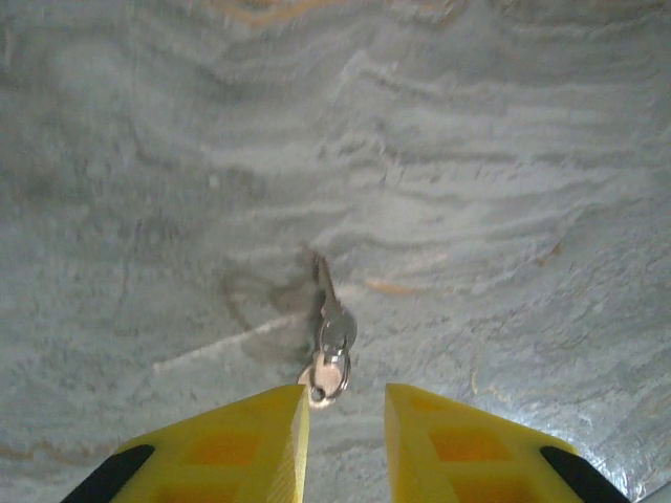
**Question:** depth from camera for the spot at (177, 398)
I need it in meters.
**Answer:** 0.109 meters

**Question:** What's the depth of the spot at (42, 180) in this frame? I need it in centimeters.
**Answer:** 8.4 centimeters

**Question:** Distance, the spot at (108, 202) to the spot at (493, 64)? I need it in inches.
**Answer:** 4.1 inches

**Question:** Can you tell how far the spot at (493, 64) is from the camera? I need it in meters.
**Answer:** 0.112 meters

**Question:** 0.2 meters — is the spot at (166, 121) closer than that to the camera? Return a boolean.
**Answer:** true

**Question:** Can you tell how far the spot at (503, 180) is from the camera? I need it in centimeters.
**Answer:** 12.5 centimeters

